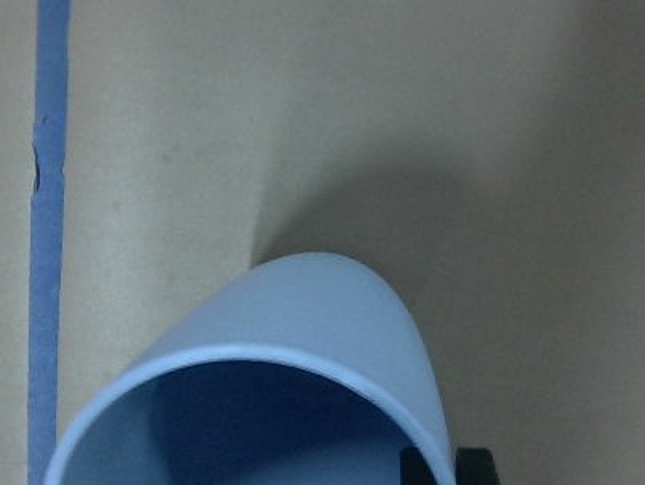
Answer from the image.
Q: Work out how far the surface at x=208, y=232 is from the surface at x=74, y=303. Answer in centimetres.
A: Roughly 5.5 centimetres.
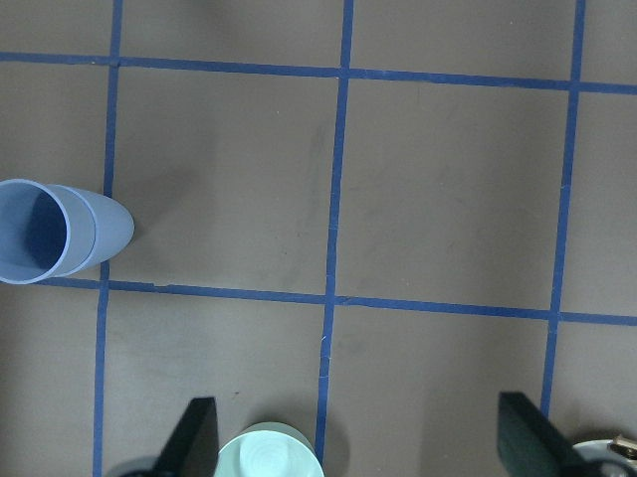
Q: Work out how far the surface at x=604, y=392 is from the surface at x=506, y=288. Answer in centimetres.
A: Roughly 15.6 centimetres.
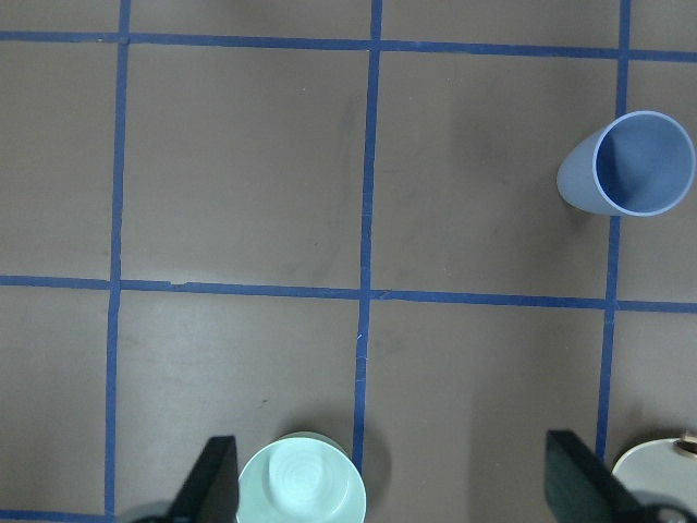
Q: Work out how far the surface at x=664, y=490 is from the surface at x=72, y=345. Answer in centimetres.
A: Roughly 59.7 centimetres.
